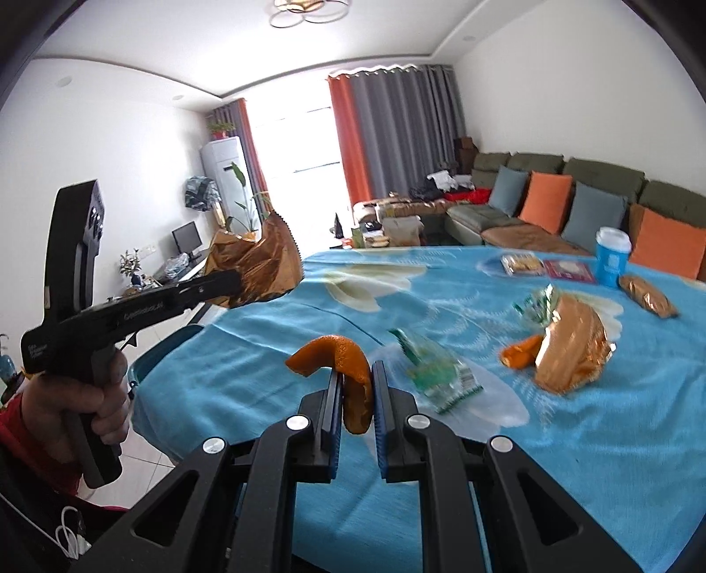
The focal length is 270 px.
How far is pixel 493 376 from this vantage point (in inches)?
7.84

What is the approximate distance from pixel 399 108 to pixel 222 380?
4.069m

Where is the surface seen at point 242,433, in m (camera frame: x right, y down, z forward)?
(-0.092, 0.104, 0.190)

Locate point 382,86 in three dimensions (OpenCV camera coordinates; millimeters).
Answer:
(374, -3087, 2878)

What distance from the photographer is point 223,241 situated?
0.202 meters

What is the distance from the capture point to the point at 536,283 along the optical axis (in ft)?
1.008

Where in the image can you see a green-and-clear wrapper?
(437, 375)

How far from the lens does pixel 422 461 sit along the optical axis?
62 mm

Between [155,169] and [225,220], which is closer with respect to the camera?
[155,169]

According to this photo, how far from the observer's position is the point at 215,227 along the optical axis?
3129 mm

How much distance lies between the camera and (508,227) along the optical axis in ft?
5.079

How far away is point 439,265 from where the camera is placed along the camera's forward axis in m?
0.401

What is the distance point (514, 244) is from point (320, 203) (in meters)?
3.257

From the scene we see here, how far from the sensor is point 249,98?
9.536 feet

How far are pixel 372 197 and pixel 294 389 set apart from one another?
3815 millimetres

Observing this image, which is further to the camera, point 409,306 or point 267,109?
point 267,109

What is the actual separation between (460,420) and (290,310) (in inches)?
10.30
